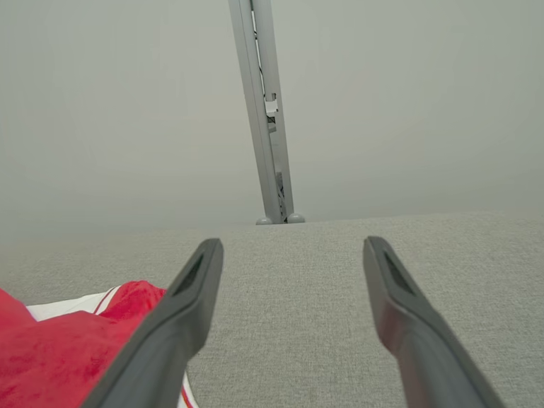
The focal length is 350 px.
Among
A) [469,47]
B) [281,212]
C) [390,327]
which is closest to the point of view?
[390,327]

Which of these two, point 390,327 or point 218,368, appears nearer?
point 390,327

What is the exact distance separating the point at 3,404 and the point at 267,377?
155 millimetres

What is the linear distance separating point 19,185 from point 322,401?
0.849 metres

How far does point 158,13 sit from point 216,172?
12.04 inches

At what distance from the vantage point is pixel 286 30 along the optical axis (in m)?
0.641

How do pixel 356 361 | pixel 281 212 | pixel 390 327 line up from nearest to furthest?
1. pixel 390 327
2. pixel 356 361
3. pixel 281 212

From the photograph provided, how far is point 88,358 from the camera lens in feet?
0.756

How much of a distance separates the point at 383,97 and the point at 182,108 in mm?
391

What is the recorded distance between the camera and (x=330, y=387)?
0.758 ft

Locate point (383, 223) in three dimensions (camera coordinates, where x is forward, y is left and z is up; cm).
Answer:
(44.6, -14.6, -2.6)

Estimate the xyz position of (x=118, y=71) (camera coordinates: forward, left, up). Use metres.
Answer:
(0.684, 0.292, 0.254)

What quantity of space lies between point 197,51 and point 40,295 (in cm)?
48.6

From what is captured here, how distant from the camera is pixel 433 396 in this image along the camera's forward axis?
60mm

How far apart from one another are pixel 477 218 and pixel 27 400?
18.82 inches

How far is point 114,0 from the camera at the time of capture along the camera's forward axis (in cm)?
63.5

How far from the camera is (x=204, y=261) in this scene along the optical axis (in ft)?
0.309

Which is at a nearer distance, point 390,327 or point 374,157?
point 390,327

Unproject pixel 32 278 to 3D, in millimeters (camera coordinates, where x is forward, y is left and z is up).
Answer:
(417, 283, -89)

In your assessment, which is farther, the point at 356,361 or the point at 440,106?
the point at 440,106

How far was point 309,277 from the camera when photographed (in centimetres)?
34.7

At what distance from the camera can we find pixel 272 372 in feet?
0.811

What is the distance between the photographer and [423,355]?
6.7cm
